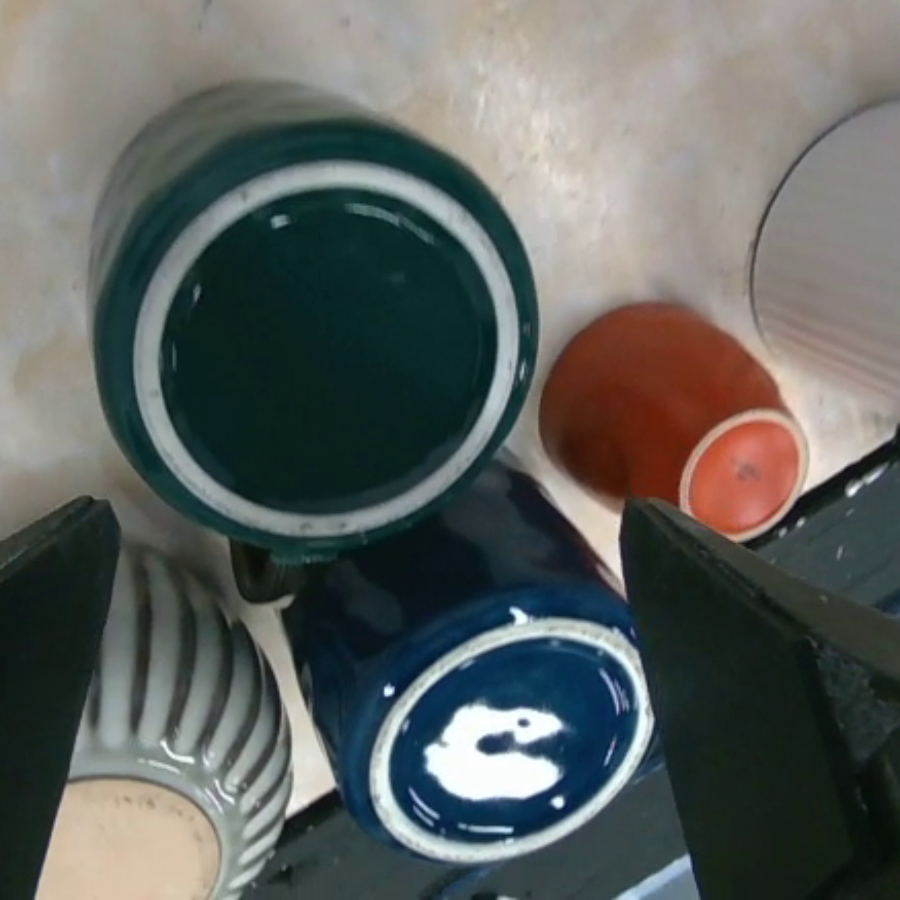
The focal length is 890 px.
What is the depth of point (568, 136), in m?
0.24
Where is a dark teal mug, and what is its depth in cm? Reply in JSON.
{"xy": [317, 305], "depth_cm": 15.3}
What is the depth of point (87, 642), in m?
0.13
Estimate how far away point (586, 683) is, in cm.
20.1
